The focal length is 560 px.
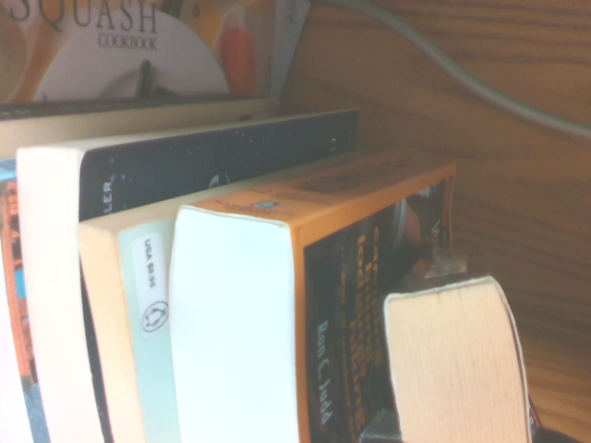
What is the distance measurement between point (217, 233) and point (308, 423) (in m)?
0.059

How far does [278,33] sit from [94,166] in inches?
12.10

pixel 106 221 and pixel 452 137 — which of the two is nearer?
pixel 106 221

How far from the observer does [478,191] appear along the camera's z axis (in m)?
0.448

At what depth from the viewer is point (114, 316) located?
15.8 cm

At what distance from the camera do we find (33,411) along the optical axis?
188 mm

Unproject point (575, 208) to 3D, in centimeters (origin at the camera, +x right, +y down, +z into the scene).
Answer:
(21.1, -0.6, 42.7)

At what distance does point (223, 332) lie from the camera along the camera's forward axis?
0.159 meters

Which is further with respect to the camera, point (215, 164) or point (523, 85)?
point (523, 85)

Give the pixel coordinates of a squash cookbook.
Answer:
[102, 56]

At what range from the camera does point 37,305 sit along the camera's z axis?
0.587ft

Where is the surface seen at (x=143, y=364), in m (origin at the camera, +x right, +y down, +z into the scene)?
(-0.044, 0.043, 0.161)

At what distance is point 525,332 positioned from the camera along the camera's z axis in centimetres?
44.4

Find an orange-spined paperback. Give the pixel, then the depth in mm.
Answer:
(369,305), 206 mm

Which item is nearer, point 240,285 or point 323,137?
point 240,285

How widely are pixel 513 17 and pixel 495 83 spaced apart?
0.047 m

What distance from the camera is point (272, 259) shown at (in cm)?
15.0

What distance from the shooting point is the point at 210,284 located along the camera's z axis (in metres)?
0.158
